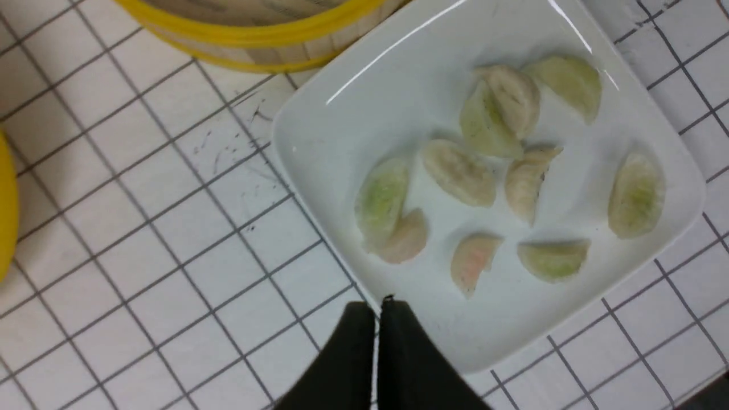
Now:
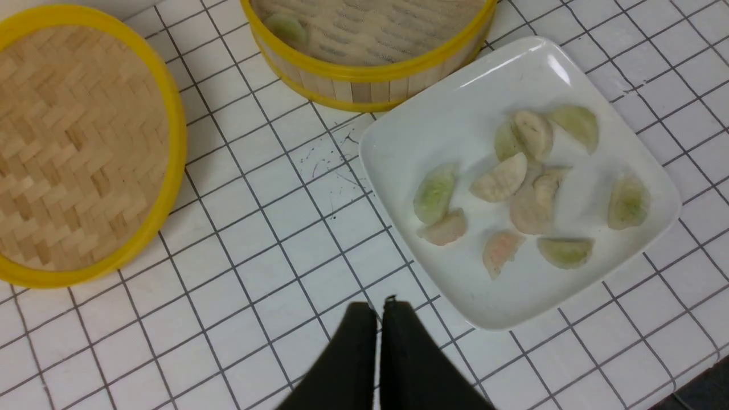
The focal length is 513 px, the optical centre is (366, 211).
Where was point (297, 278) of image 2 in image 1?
[211, 311]
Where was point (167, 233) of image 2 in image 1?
[27, 263]
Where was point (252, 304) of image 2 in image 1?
[156, 348]
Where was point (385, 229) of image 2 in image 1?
[321, 239]
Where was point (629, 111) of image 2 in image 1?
[641, 54]
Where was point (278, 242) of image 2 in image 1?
[179, 266]
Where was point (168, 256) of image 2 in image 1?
[35, 293]
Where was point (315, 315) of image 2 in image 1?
[241, 356]
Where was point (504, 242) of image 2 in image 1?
[476, 256]
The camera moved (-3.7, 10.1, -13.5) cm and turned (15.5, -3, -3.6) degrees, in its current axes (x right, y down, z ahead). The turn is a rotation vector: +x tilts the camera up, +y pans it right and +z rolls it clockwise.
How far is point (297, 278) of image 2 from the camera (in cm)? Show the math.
In image 1: (211, 311)
Lens distortion: small
Corrected for the turn = (211, 311) rotated by (-15.5, 3, 3.6) degrees = (216, 454)
Parallax in y = 454 - 278 = 176 px
Pixels from centre = 454 - 211 = 243 px
Depth = (focal length * move down - pixels from centre * move ahead) / parallax = (513 * 10.1 - 243 * (-13.5)) / 176 = (5181.3 - (-3280.5)) / 176 = 8461.8 / 176 = 48.1 cm
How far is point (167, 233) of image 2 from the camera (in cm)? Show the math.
In image 1: (27, 263)
Lens distortion: small
Corrected for the turn = (27, 263) rotated by (-15.5, 3, 3.6) degrees = (39, 384)
Parallax in y = 384 - 233 = 151 px
Pixels from centre = 384 - 211 = 173 px
Depth = (focal length * move down - pixels from centre * move ahead) / parallax = (513 * 10.1 - 173 * (-13.5)) / 151 = (5181.3 - (-2335.5)) / 151 = 7516.8 / 151 = 49.8 cm
